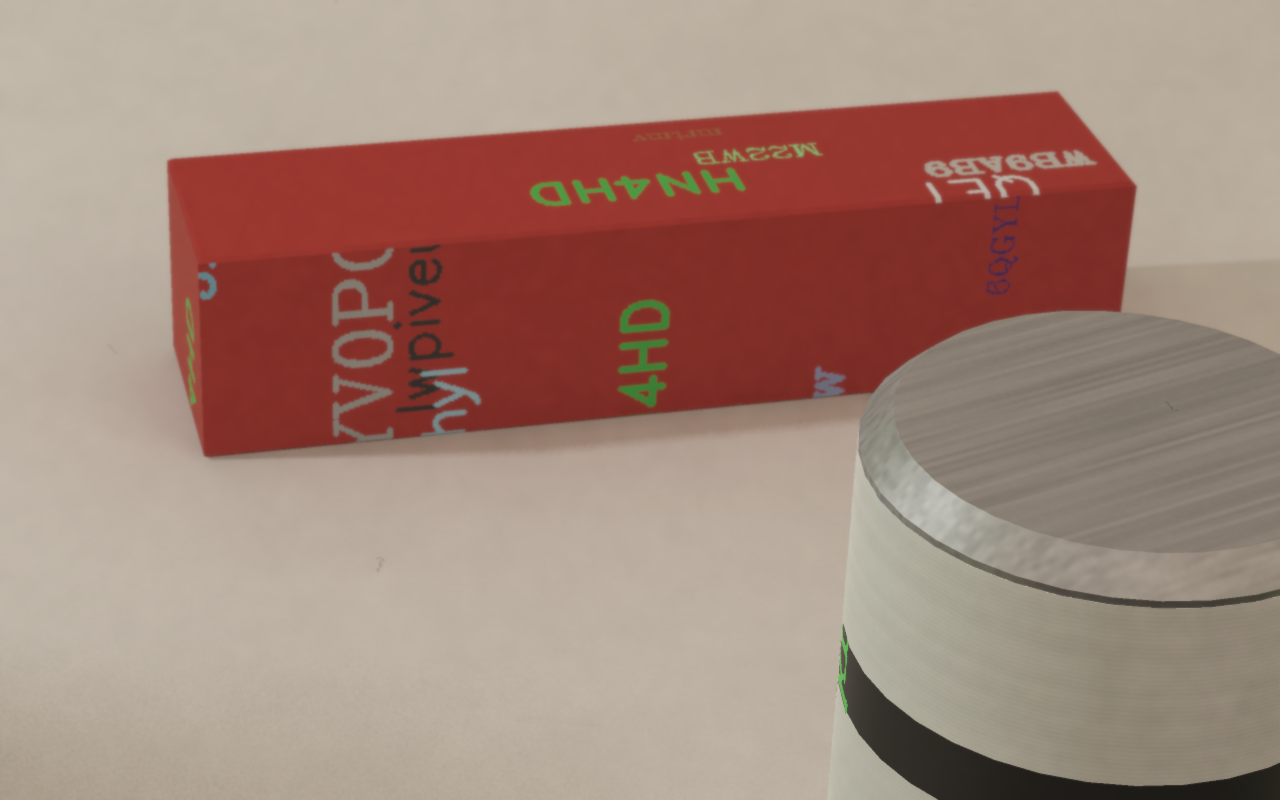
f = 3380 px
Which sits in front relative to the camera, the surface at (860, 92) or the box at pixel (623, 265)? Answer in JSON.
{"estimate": "box at pixel (623, 265)"}

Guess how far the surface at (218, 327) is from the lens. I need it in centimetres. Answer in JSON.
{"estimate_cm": 61.8}

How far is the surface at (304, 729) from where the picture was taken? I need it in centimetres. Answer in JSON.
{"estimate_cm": 56.0}

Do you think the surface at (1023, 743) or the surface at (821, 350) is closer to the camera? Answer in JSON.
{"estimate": "surface at (1023, 743)"}

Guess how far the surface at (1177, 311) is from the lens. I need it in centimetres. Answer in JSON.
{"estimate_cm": 69.7}

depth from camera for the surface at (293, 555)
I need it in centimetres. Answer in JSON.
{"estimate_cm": 60.5}

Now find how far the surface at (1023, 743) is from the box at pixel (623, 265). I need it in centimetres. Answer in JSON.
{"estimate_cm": 24.5}

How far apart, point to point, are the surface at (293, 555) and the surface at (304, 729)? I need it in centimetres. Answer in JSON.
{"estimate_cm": 5.3}

